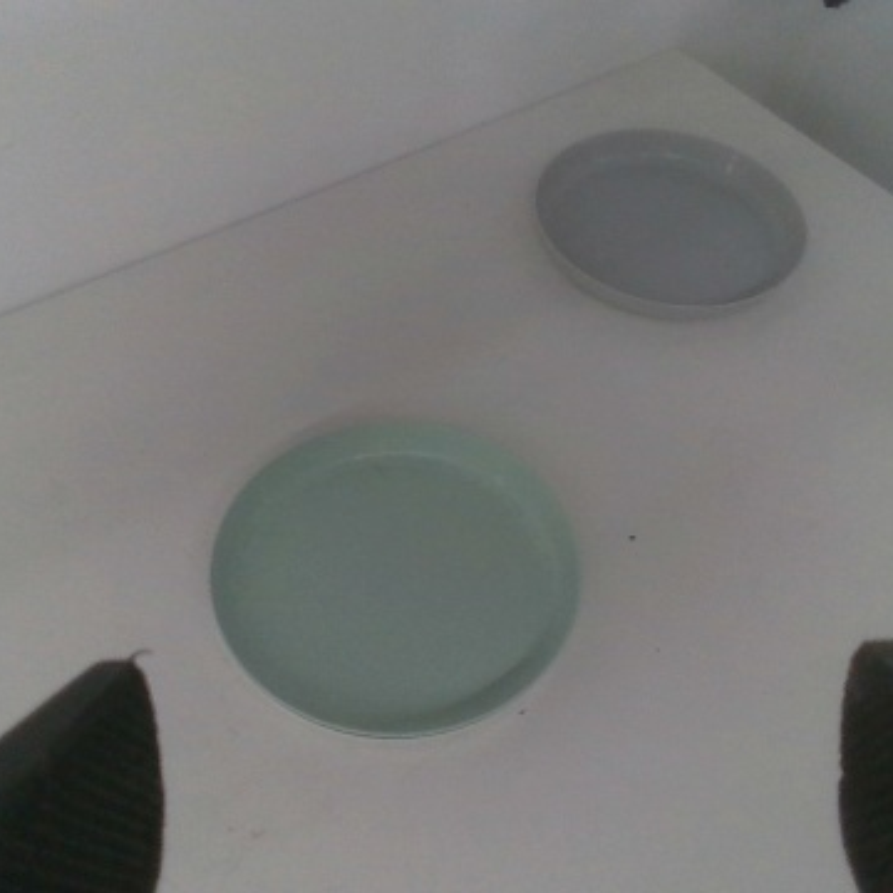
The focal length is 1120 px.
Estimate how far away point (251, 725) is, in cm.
52.8
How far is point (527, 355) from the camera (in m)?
0.688
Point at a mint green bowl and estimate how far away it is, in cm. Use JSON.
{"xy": [393, 546], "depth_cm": 59.0}
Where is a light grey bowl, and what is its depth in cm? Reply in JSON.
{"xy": [673, 231], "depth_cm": 76.2}
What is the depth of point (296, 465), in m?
0.610
